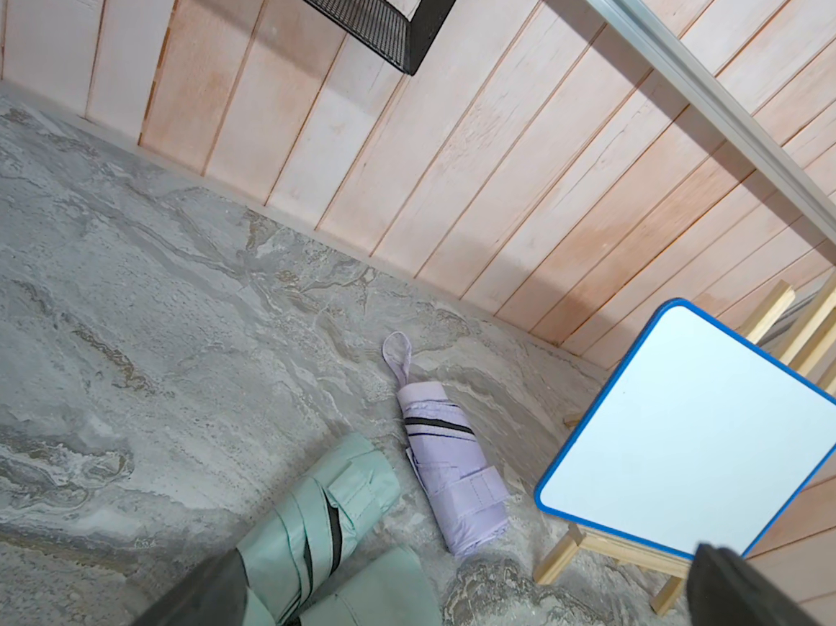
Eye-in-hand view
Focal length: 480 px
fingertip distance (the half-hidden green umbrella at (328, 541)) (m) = 0.295
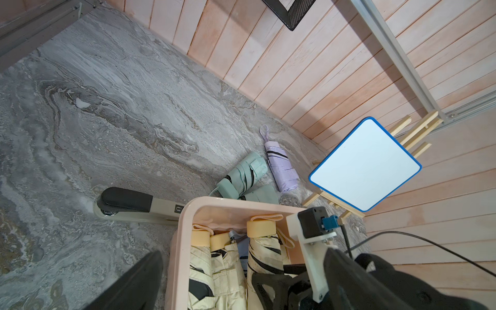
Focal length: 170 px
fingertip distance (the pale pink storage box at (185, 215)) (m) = 0.125
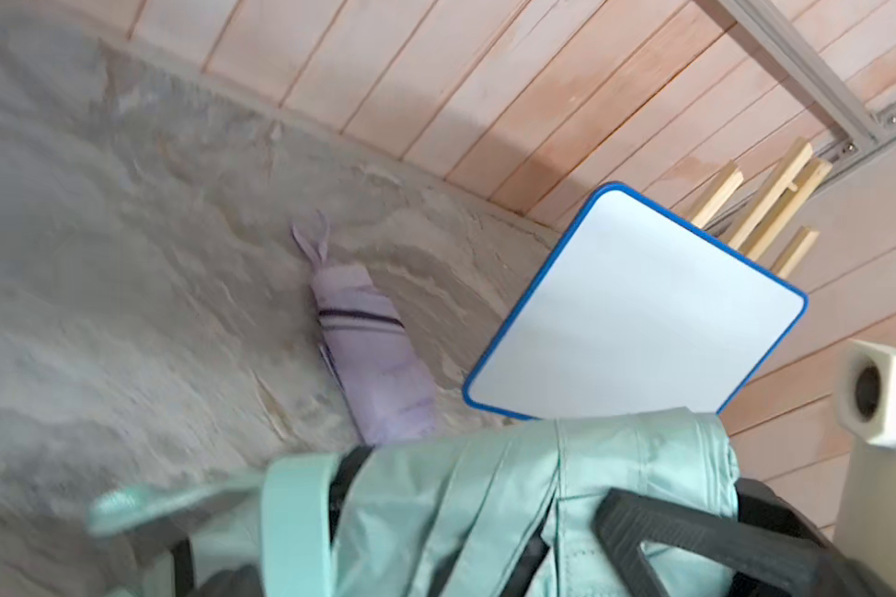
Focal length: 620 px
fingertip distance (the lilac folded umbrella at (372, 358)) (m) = 0.441
